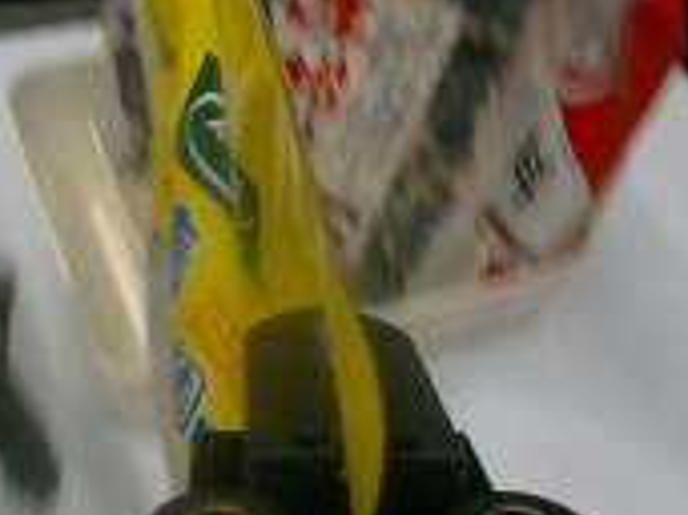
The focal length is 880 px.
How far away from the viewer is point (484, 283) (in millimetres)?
372

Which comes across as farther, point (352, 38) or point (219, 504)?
point (352, 38)

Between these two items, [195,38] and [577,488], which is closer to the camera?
[195,38]

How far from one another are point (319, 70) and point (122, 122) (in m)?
0.119

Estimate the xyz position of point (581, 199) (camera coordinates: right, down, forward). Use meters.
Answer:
(0.083, -0.020, 0.328)

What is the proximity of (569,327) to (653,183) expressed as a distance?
0.406ft

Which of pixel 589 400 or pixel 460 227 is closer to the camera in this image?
pixel 460 227

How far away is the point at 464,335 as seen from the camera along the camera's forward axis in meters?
0.413

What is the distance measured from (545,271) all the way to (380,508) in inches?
12.48

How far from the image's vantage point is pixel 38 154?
36.8 centimetres

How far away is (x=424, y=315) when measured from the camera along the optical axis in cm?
36.6

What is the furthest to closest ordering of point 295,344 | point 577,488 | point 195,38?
1. point 577,488
2. point 195,38
3. point 295,344

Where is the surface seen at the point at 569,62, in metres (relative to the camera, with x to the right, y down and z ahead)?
(0.069, -0.061, 0.294)

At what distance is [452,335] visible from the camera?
40.5cm

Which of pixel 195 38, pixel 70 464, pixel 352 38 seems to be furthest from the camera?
pixel 70 464

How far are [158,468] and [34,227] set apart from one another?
0.148 m

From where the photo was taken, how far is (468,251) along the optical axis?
1.177ft

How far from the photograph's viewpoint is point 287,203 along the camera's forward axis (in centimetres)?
11.4

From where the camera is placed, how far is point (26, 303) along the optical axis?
1.269 ft

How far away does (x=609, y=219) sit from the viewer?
48.3cm

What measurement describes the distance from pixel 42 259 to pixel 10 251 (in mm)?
17

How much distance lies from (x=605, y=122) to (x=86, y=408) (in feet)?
0.745

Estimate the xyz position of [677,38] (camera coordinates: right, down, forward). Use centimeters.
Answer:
(10.1, -6.7, 29.2)
